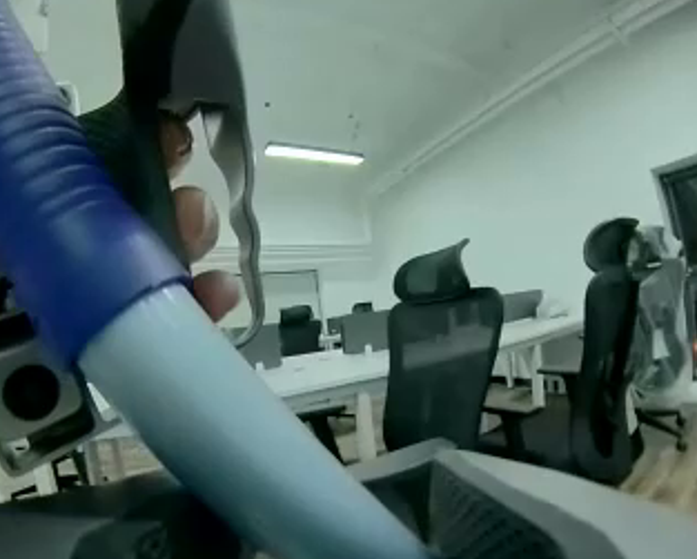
Is pixel x=488, y=241 further away from the camera than pixel x=421, y=433? Reply YES or NO.
YES

Is pixel x=417, y=47 further away from the camera than pixel x=283, y=183? Reply YES or NO.
NO

Is pixel x=531, y=12 further away from the camera than pixel x=361, y=366? Reply YES or NO.
YES

Checking: how far is pixel x=544, y=50 from pixel x=417, y=47 in m?
1.4 m

Let me know the depth of pixel x=544, y=50. Give it in m.
3.0 m

